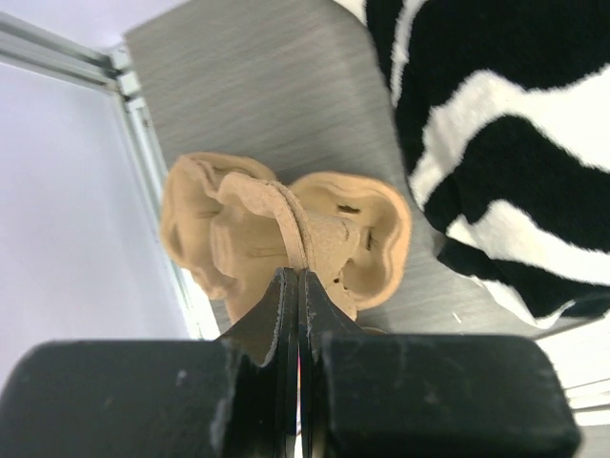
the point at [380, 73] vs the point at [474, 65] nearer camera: the point at [474, 65]
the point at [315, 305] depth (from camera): 10.2 centimeters
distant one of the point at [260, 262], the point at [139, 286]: the point at [139, 286]
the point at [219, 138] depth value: 37.9 centimeters
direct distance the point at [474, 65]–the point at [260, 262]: 16.2 centimeters
